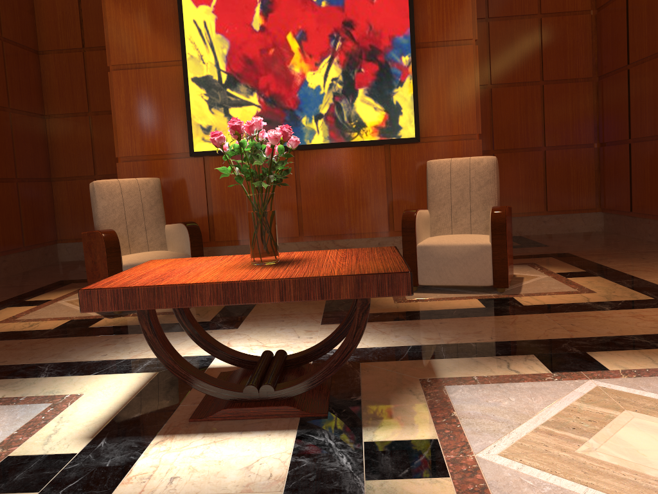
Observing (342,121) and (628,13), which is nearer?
(342,121)

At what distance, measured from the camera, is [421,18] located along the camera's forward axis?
4844 millimetres

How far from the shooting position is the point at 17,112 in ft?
21.9

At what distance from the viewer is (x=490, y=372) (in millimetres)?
2437

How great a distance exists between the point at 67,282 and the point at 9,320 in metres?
1.62

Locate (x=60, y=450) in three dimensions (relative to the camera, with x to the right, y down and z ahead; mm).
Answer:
(-918, 772, 1943)

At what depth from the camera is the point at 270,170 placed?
2221 millimetres

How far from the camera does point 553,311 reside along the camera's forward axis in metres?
3.39

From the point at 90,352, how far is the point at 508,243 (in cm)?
276

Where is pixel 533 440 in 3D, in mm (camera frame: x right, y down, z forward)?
(650, 685, 1807)

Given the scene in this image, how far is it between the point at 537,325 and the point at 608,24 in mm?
4947

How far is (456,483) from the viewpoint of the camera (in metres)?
1.59

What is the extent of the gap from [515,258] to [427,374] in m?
3.25

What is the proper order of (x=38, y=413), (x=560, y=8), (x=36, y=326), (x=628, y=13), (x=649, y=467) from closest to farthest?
(x=649, y=467)
(x=38, y=413)
(x=36, y=326)
(x=628, y=13)
(x=560, y=8)

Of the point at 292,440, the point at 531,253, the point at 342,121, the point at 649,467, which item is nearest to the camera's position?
the point at 649,467

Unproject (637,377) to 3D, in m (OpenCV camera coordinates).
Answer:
(1.23, 0.61, 2.27)

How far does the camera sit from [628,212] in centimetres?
640

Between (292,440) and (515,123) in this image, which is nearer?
(292,440)

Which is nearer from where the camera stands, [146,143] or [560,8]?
[146,143]

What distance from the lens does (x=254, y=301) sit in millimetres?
1965

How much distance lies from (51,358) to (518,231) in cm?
570

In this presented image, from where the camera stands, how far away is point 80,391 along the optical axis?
2.51 meters

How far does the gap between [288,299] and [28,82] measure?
21.0ft
